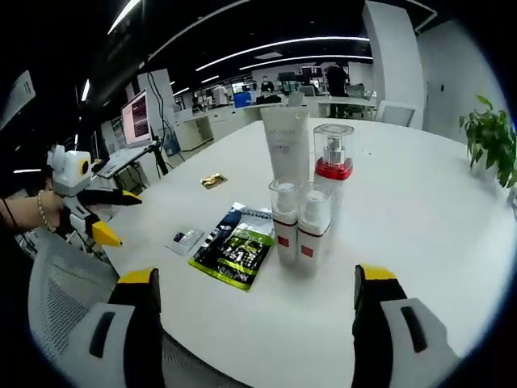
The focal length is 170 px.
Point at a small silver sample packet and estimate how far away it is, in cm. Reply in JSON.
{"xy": [186, 238], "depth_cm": 30.2}
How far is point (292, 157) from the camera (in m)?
0.188
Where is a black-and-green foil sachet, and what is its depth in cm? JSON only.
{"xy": [235, 246], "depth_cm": 26.4}
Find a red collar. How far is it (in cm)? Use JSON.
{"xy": [332, 162], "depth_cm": 15.8}
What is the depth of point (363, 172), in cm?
37.2
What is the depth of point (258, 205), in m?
0.348
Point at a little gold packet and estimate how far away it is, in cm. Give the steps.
Position in the image: (212, 180)
Opposite edges: (203, 185), (222, 176)
Span in the image = sqrt((222 - 203)^2 + (185 - 176)^2) = 21 px
Actual span ≈ 6.2 cm
Distance from the camera = focal length * actual span / span in the image = 170 * 6.2 / 21 = 50.2 cm
